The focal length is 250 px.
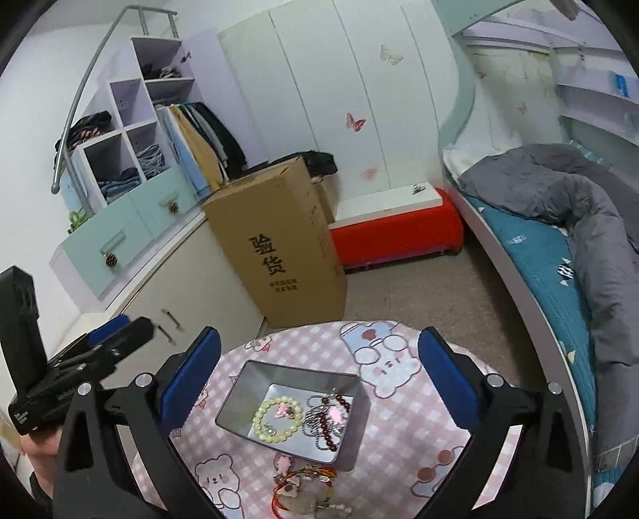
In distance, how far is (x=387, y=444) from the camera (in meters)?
0.197

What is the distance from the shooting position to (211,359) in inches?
3.81

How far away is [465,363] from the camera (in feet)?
0.246

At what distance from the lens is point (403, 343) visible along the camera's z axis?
28.8cm

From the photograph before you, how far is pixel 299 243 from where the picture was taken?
3.478ft

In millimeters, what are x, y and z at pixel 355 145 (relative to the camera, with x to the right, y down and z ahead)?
(228, -720, 1413)

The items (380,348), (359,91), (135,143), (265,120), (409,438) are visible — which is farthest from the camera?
(265,120)

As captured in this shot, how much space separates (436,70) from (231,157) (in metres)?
1.360

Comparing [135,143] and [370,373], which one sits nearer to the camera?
[370,373]

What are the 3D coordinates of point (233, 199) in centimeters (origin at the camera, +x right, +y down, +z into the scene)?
(-35.1, -25.4, 95.4)

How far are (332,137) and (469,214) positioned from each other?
3.025ft

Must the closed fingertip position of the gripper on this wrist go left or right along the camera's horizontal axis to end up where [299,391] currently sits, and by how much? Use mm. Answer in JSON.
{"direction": "left", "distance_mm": 26}

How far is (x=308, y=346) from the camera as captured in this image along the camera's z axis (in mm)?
346

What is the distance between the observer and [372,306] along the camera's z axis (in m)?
1.313

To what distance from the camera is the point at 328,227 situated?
135.2cm

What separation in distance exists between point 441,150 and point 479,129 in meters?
0.328

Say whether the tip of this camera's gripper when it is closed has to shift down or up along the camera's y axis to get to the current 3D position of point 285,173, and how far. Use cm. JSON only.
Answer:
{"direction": "up", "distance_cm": 37.3}

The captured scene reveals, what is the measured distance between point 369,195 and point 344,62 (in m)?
0.883

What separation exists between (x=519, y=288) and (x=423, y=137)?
1.086 meters

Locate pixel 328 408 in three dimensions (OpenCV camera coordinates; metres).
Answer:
(0.012, 0.173, 0.252)

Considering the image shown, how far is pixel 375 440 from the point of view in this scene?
20.5 centimetres

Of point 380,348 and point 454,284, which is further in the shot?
point 454,284

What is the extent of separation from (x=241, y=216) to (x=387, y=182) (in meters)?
0.991

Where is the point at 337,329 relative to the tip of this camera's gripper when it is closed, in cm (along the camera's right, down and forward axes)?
(2.7, 6.6, 22.5)

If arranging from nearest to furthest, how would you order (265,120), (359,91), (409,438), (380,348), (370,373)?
(409,438) < (370,373) < (380,348) < (359,91) < (265,120)

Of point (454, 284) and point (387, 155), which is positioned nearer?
point (454, 284)

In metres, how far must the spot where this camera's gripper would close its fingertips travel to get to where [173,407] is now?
0.085
